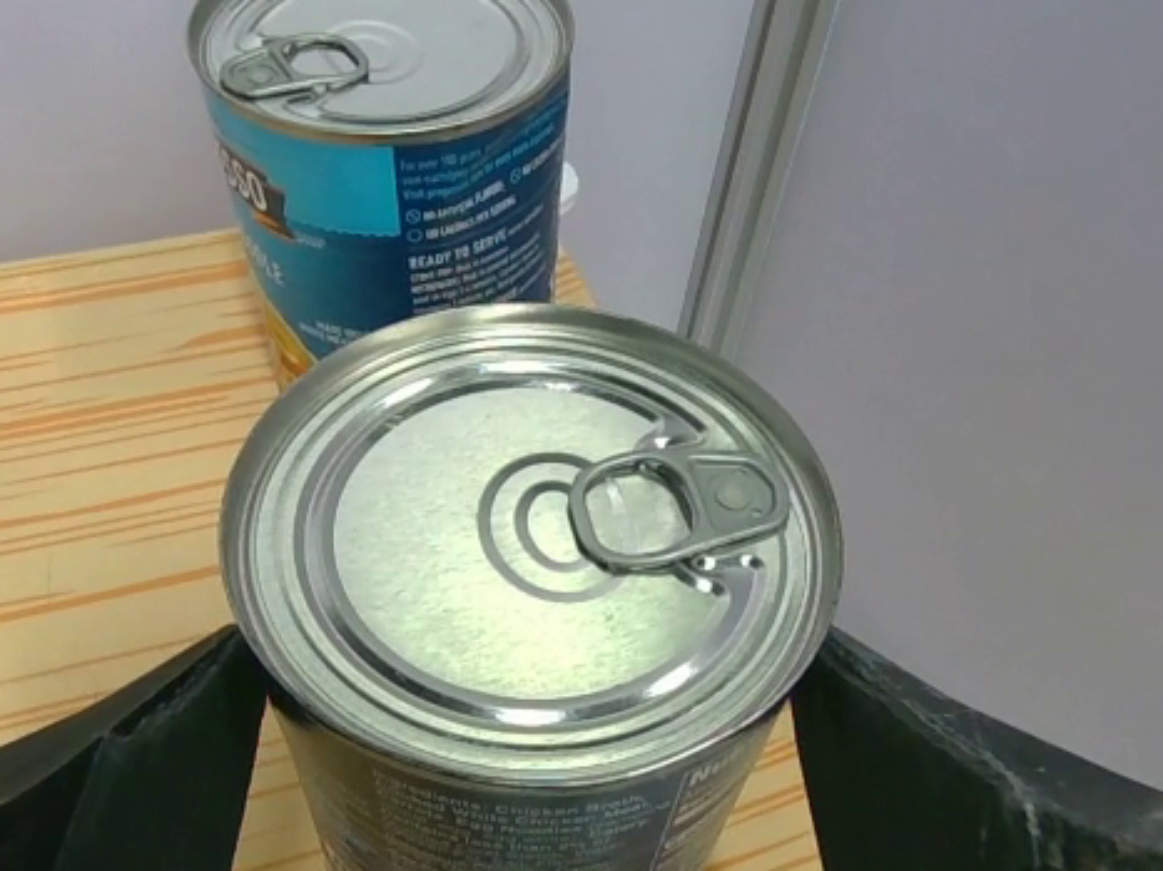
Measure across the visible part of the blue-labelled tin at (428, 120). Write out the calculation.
Actual span ≈ 7.8 cm
Edge pixels: (226, 178), (569, 80)
Span in the image = √((569 - 226)² + (178 - 80)²) = 357 px
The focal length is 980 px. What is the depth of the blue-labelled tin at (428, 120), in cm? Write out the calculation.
Distance = focal length · actual span / span in the image = 980 · 7.8 / 357 = 21.4 cm
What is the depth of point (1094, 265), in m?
0.38
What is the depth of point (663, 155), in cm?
54.7
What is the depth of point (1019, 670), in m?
0.47
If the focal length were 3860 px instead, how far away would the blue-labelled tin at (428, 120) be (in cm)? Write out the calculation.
Distance = focal length · actual span / span in the image = 3860 · 7.8 / 357 = 84.3 cm
